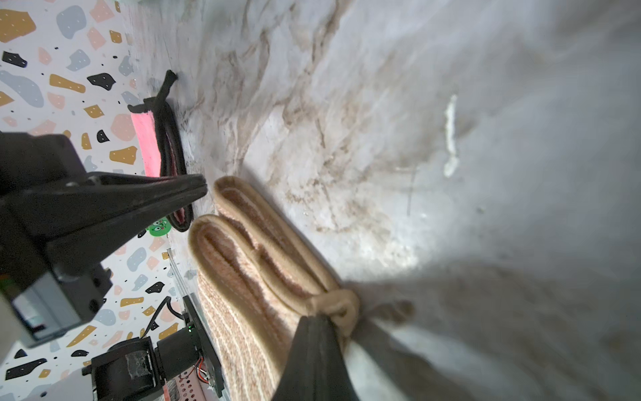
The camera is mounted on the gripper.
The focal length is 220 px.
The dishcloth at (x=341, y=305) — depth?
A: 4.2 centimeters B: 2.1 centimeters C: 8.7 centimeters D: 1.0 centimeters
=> C
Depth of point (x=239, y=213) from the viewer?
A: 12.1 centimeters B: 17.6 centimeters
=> A
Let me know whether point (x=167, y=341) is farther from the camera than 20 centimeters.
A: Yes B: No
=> A
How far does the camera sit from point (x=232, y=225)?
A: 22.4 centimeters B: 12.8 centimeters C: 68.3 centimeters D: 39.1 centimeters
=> B
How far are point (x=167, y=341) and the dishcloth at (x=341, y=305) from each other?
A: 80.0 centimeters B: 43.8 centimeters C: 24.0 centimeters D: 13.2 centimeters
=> B
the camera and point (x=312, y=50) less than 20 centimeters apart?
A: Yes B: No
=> A
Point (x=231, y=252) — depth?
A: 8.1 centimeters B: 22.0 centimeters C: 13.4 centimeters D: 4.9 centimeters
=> C
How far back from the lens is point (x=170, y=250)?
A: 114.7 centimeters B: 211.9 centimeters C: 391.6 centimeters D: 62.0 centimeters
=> D
